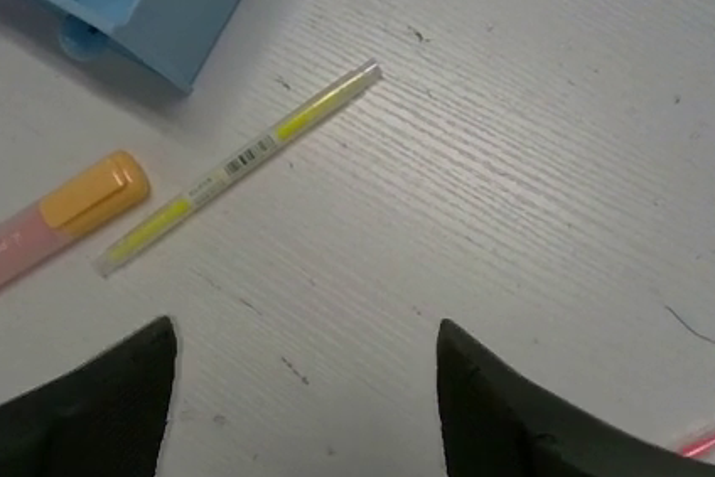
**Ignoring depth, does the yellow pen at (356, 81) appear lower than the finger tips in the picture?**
No

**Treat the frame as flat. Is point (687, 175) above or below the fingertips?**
Above

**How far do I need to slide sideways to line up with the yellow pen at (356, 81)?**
Right: 1.6 cm

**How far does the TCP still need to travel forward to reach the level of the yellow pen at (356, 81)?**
15.9 cm

